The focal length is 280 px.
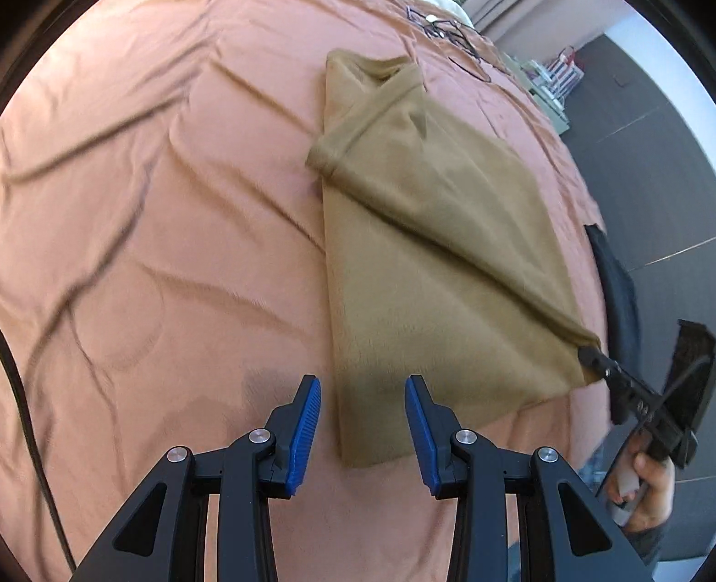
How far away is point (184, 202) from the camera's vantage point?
12.7 cm

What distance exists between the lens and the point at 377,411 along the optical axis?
0.134m

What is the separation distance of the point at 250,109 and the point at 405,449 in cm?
24.6

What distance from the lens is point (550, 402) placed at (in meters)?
0.213

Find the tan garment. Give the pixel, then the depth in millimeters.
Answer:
(432, 248), 179 millimeters

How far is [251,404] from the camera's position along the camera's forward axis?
0.115 m

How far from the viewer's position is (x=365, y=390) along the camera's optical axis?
0.134 metres

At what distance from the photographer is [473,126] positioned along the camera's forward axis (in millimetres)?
273

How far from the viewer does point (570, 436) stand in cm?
22.0

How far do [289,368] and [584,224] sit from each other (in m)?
0.540

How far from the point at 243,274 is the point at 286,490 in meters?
0.102

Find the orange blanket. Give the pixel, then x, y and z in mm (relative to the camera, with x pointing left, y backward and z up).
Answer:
(152, 220), at (109, -117, 39)

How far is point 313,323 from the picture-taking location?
0.138m

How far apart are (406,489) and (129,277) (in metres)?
0.189

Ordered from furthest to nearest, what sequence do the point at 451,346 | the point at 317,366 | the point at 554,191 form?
the point at 554,191
the point at 451,346
the point at 317,366

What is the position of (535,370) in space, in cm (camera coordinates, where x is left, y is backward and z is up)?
(-14.2, -18.6, -6.1)

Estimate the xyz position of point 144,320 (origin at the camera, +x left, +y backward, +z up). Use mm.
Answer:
(100, -103, -12)

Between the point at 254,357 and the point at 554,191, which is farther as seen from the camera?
the point at 554,191

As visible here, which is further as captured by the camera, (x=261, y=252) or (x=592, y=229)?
(x=592, y=229)
